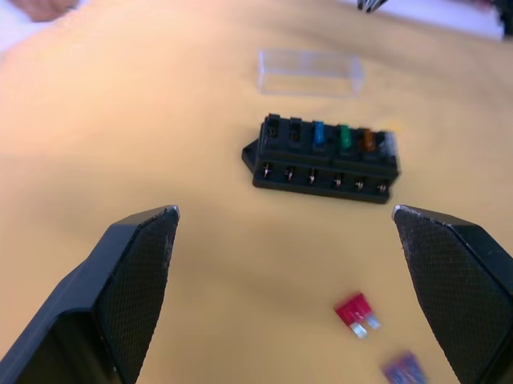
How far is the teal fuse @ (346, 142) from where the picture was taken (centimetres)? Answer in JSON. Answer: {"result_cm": 20}
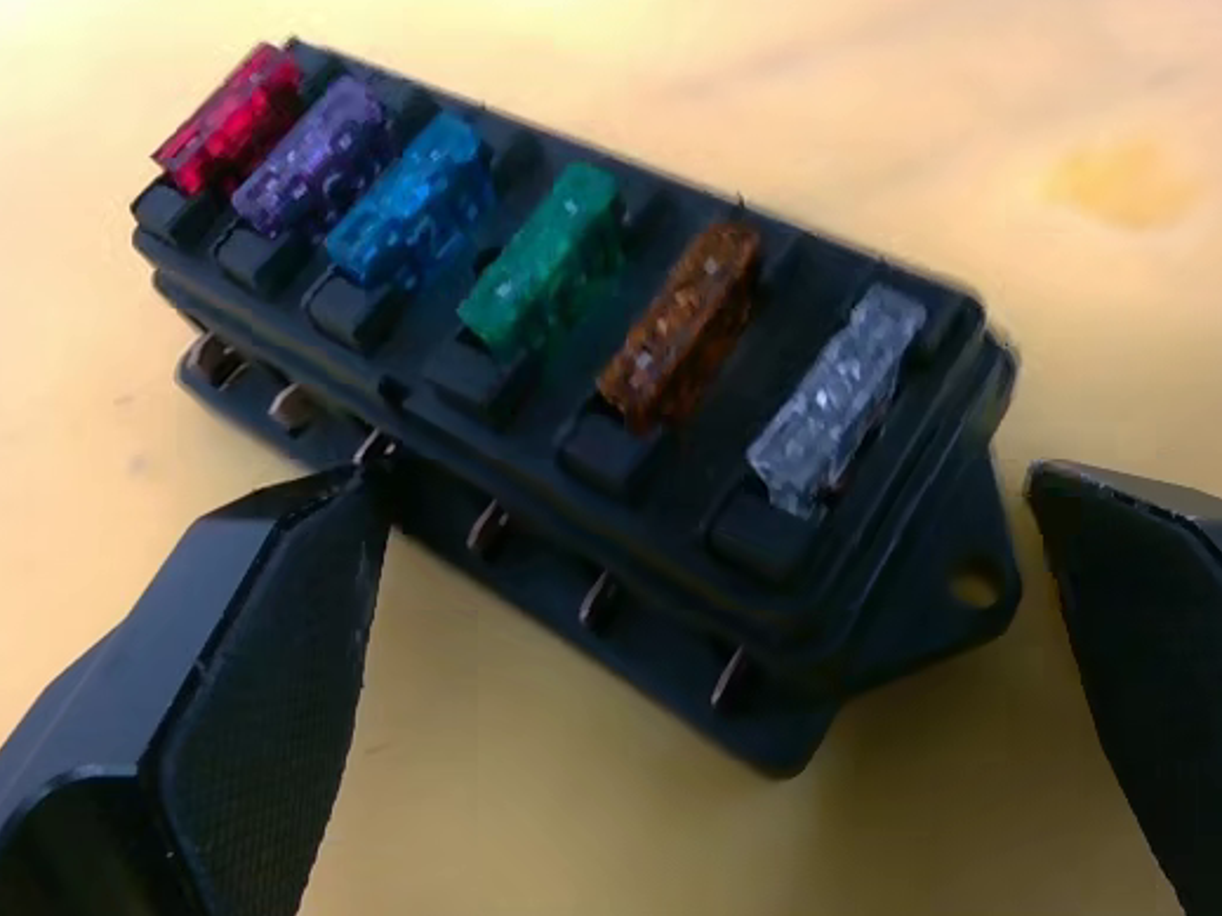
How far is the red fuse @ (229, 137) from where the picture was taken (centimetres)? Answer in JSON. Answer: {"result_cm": 12}
